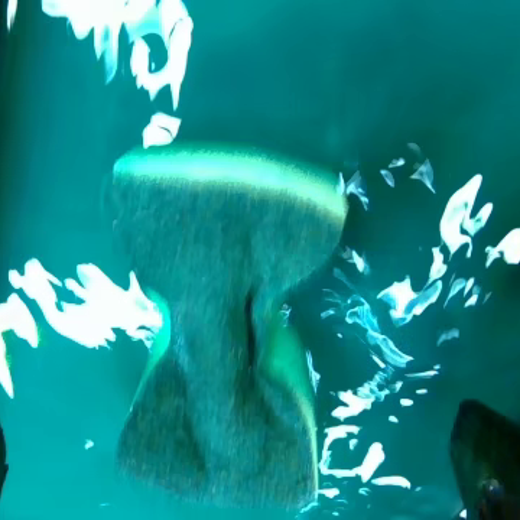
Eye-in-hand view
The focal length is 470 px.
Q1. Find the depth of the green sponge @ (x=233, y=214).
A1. around 9 centimetres

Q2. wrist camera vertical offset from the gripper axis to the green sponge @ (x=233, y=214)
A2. 4 centimetres up

